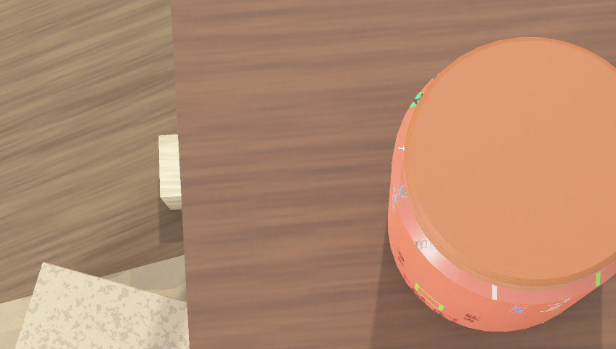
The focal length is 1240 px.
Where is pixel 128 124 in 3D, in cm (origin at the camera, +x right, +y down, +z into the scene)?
(-14.3, -4.0, 98.5)

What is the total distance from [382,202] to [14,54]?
561 mm

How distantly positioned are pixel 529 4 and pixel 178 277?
19.14 inches

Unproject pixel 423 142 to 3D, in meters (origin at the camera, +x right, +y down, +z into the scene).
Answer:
(0.037, -0.010, 0.398)

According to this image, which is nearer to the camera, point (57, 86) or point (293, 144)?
point (293, 144)

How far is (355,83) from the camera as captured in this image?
53.3cm

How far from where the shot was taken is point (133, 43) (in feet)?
3.278

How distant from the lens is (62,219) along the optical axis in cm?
97.1

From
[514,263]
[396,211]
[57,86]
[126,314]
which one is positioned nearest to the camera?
[514,263]

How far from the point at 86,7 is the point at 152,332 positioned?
0.288 metres

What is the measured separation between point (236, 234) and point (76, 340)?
39.3cm

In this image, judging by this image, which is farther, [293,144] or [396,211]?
[293,144]

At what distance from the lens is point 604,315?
0.507 metres

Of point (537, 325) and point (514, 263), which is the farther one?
point (537, 325)

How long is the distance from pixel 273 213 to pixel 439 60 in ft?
0.318

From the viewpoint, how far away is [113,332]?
879 millimetres

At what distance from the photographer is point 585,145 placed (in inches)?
15.58

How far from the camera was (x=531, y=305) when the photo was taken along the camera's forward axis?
1.345 ft

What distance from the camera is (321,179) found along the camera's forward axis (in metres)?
0.525

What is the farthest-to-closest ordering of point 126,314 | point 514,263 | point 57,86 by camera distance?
point 57,86, point 126,314, point 514,263

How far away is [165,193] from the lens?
918 mm

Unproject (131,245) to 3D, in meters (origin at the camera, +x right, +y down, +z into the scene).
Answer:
(-0.137, 0.055, 0.964)

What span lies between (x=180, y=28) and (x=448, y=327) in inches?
6.82
